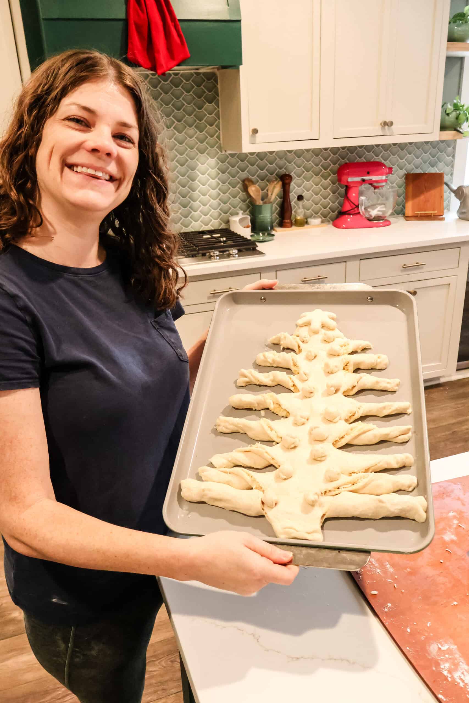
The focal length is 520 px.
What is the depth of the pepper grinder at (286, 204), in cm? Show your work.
Edge pixels: (286, 173), (286, 228)
True span parallel to the image plane: about 35.2 cm
Span in the image = 228 - 173 = 55 px
Depth = focal length * true span / span in the image = 520 * 35.2 / 55 = 332.8 cm
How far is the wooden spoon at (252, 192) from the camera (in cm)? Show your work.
Edge pixels: (245, 178), (261, 204)
True span parallel to the image plane: about 19.1 cm
Span in the image = sqrt((261 - 245)^2 + (204 - 178)^2) = 31 px
Depth = focal length * true span / span in the image = 520 * 19.1 / 31 = 320.4 cm
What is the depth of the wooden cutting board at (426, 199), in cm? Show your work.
Edge pixels: (424, 172), (424, 219)
True span parallel to the image plane: about 31.5 cm
Span in the image = 219 - 172 = 47 px
Depth = focal length * true span / span in the image = 520 * 31.5 / 47 = 348.5 cm
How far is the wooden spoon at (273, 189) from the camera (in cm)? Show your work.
Edge pixels: (279, 179), (265, 202)
True span parallel to the image plane: about 16.4 cm
Span in the image = sqrt((279 - 265)^2 + (202 - 179)^2) = 27 px
Depth = focal length * true span / span in the image = 520 * 16.4 / 27 = 315.9 cm
